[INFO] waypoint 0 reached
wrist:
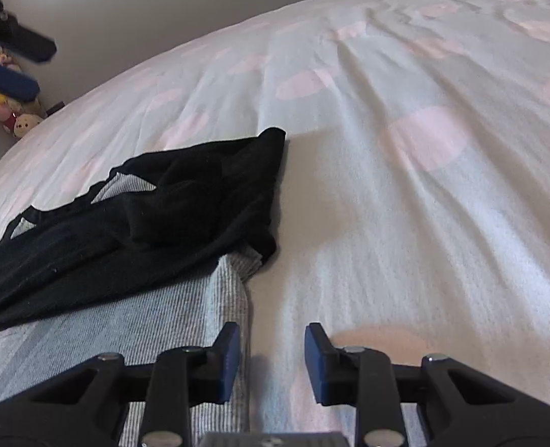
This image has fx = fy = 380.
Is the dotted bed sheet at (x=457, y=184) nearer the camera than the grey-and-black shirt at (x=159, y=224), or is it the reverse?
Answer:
the dotted bed sheet
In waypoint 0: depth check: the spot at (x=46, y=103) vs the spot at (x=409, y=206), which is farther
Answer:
the spot at (x=46, y=103)
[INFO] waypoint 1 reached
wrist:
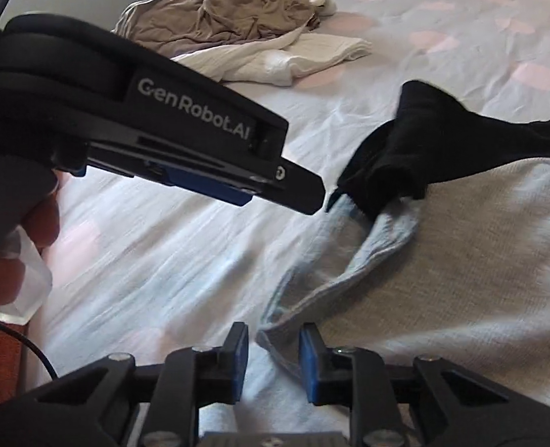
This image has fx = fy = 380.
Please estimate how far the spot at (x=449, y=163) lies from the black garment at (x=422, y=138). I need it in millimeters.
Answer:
24 mm
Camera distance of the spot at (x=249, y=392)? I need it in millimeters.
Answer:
180 mm
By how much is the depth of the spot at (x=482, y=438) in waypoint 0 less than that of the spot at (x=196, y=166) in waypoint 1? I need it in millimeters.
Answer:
57 mm
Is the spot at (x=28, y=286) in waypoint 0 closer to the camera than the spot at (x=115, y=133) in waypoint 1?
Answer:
no
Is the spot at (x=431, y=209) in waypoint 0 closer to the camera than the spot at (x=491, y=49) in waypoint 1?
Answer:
yes
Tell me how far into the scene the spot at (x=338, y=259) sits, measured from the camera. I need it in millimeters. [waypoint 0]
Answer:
191 mm
